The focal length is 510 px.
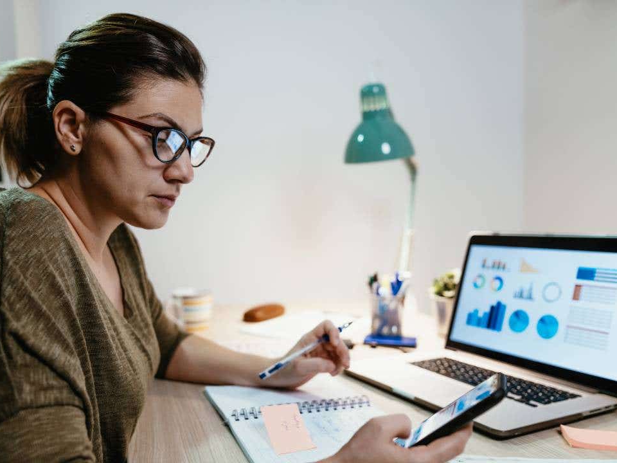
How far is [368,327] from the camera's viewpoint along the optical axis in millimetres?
1408

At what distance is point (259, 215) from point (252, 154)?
0.22 metres

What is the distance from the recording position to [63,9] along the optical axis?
1591 mm

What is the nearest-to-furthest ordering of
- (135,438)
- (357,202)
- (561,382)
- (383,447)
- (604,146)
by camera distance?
(383,447), (135,438), (561,382), (604,146), (357,202)

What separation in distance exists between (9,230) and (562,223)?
1.71 metres

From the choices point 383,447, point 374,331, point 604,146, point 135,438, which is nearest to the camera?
point 383,447

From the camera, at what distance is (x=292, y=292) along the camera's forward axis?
1.86 meters

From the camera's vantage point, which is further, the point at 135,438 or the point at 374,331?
the point at 374,331

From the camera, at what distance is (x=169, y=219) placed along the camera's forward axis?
1688 mm

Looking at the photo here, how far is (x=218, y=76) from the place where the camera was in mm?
1735

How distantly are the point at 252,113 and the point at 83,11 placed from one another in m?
0.64

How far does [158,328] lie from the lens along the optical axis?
1.09m

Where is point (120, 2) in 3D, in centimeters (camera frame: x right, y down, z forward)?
(-63, -76, 164)

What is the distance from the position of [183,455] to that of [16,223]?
37 centimetres

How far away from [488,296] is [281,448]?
626 millimetres

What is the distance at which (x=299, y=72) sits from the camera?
1798 mm

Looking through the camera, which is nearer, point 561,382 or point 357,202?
point 561,382

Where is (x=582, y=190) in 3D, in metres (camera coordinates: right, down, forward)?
(0.87, -0.13, 1.69)

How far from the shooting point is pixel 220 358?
3.32 ft

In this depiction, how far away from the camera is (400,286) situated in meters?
1.26

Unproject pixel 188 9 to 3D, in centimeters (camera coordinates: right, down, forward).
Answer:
(-41, -75, 170)

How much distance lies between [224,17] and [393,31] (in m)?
0.61

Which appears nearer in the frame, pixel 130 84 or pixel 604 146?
pixel 130 84
